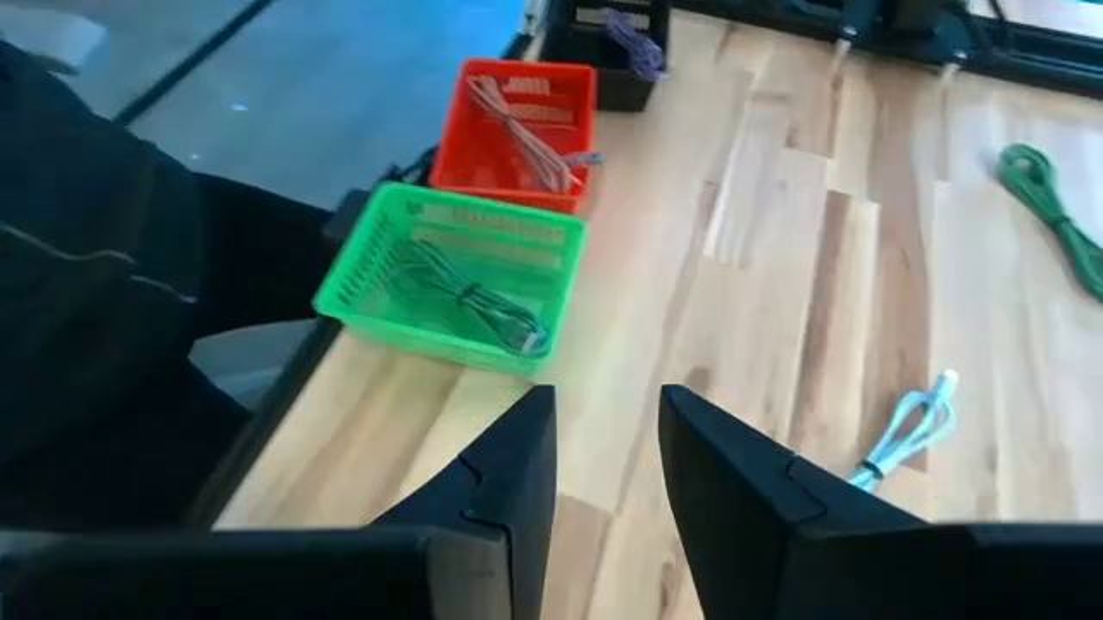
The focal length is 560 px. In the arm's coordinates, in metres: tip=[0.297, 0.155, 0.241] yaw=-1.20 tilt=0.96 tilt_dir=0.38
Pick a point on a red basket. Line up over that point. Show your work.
Red basket: at (548, 88)
Going straight down, the gripper lands at: (590, 594)
Offset right in the picture ≈ -0.027 m
Offset up in the picture ≈ 0.384 m
Picture right, in the arm's axes = (cos(yaw), sin(yaw)) = (cos(-1.20), sin(-1.20)) = (0.362, -0.932)
Picture up, in the arm's axes = (-sin(yaw), cos(yaw)) = (0.932, 0.362)
Move = offset right × picture right + offset up × picture up = -0.027 × (0.362, -0.932) + 0.384 × (0.932, 0.362) = (0.348, 0.164) m
Goal = tip + move = (0.297, 0.155) + (0.348, 0.164) = (0.645, 0.319) m
Length of the move = √(0.348² + 0.164²) = 0.385 m
Lined up already (within 0.02 m)? 0.385 ≥ 0.02, so no
